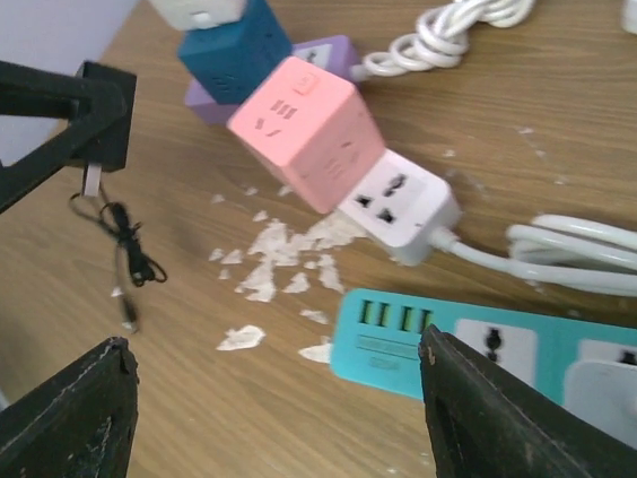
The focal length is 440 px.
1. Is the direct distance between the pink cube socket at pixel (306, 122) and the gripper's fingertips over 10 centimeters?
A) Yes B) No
A) Yes
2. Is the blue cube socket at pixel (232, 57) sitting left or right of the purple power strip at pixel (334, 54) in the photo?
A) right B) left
B) left
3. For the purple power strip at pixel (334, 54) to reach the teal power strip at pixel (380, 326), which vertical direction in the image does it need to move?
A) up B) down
B) down
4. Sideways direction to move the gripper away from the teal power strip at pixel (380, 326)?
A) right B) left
B) left
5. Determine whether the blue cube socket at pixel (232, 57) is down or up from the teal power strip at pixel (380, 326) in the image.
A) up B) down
A) up
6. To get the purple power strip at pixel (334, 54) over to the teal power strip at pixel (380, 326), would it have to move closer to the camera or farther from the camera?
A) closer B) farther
A) closer
